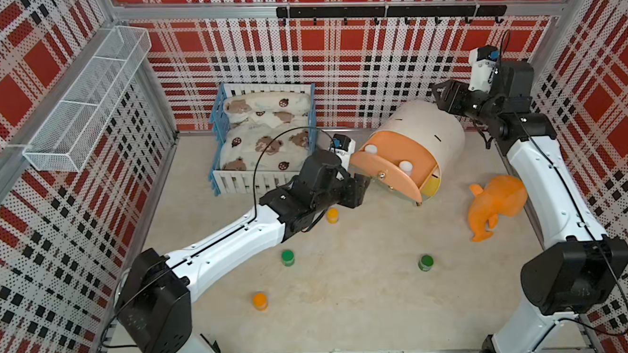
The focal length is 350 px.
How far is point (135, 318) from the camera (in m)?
0.453
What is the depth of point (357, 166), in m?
0.911
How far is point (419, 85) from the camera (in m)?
1.151
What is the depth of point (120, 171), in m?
0.978
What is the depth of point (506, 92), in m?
0.611
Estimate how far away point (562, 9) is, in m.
0.911
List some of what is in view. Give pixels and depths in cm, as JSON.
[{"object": "green paint can", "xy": [426, 263], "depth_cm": 89.7}, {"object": "black hook rail", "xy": [283, 13], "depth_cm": 89.8}]
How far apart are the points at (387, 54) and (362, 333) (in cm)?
78.0
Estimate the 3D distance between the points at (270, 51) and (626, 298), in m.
1.085
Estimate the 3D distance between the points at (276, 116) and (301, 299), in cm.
56.9
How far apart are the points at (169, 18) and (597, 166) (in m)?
1.166
